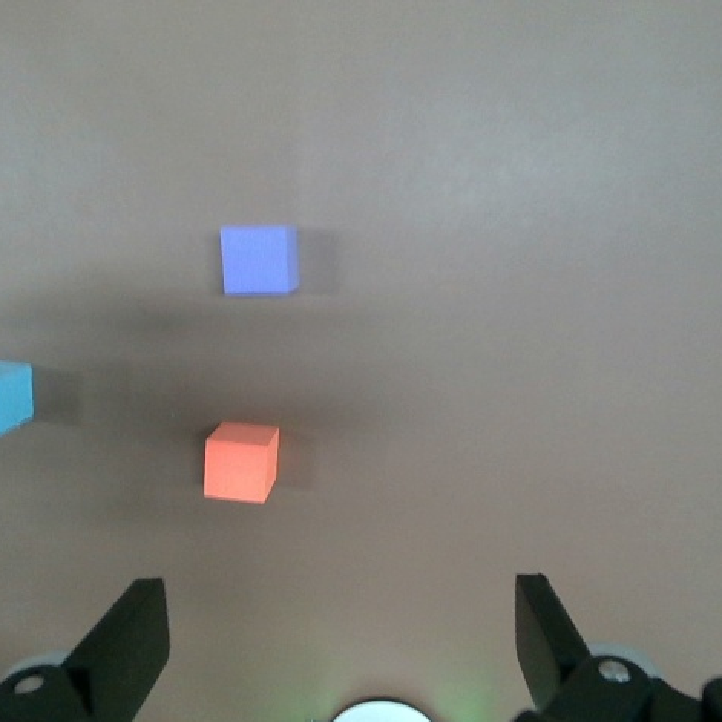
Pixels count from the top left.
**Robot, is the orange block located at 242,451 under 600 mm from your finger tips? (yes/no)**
Yes

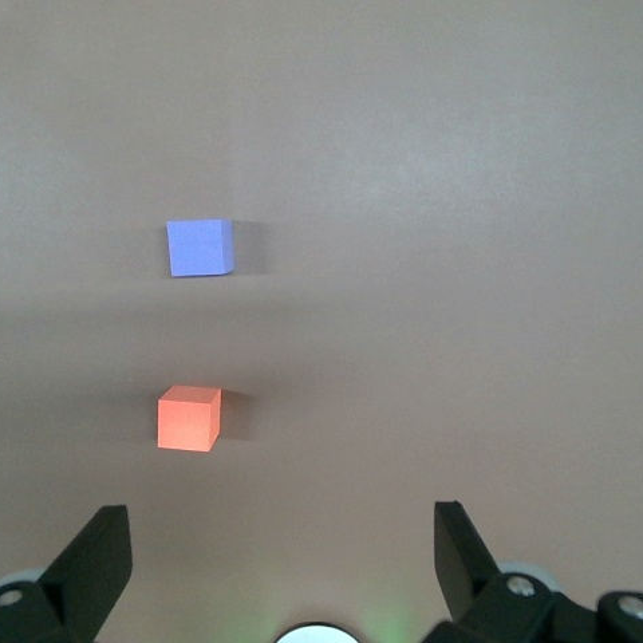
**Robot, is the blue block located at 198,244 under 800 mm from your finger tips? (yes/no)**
Yes

